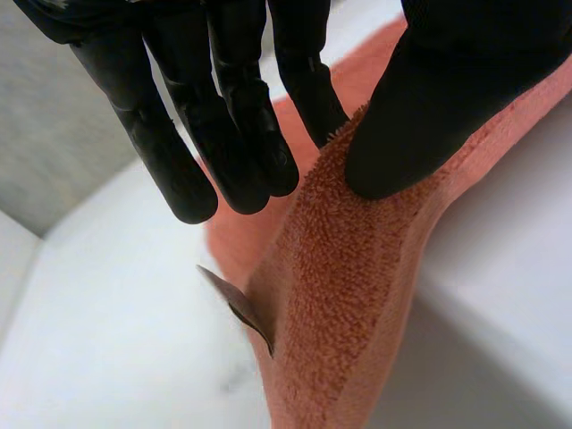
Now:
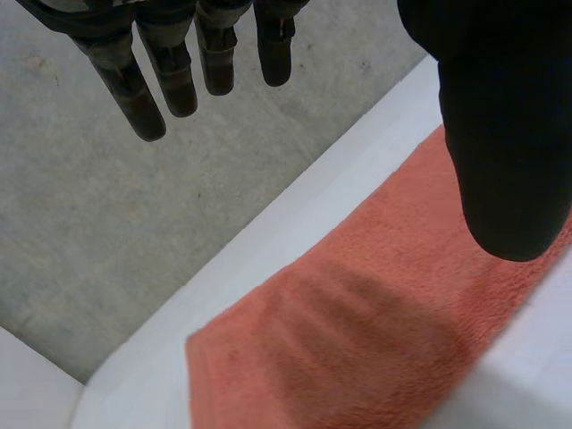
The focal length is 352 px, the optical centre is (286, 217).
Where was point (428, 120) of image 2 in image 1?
[378, 24]
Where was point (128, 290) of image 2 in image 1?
[81, 158]
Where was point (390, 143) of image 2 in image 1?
[340, 43]
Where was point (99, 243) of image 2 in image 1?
[49, 108]
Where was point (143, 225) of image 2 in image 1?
[95, 96]
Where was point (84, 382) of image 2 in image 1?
[40, 237]
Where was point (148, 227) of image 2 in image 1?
[100, 98]
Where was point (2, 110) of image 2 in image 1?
out of view
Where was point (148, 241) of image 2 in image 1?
[101, 113]
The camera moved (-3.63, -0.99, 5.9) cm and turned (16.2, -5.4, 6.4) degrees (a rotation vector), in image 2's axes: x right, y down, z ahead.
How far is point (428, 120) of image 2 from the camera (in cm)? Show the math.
Same point in image 1: (378, 24)
Lens distortion: small
Without the rotation = (378, 24) rotated by (-16.2, 5.4, -6.4) degrees = (387, 126)
Parallax in x = 387 − 428 = -41 px
Pixels from centre = 387 − 286 = 101 px
Depth = (focal length × move right − pixels from centre × move ahead) / parallax = (352 × (-3.63) − 101 × 5.9) / (-41) = (-1277.76 − 595.9) / (-41) = -1873.66 / (-41) = 45.7 cm
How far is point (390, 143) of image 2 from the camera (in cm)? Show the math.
Same point in image 1: (340, 43)
Lens distortion: small
Without the rotation = (340, 43) rotated by (-16.2, 5.4, -6.4) degrees = (355, 146)
Parallax in x = 355 − 390 = -35 px
Pixels from centre = 355 − 286 = 69 px
Depth = (focal length × move right − pixels from centre × move ahead) / parallax = (352 × (-3.63) − 69 × 5.9) / (-35) = (-1277.76 − 407.1) / (-35) = -1684.86 / (-35) = 48.1 cm
